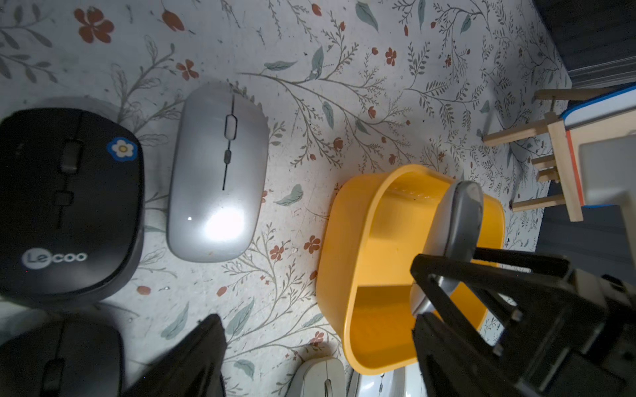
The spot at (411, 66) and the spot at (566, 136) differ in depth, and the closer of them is the spot at (411, 66).
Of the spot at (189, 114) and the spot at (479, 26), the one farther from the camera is the spot at (479, 26).
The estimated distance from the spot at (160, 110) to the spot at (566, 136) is 451 mm.
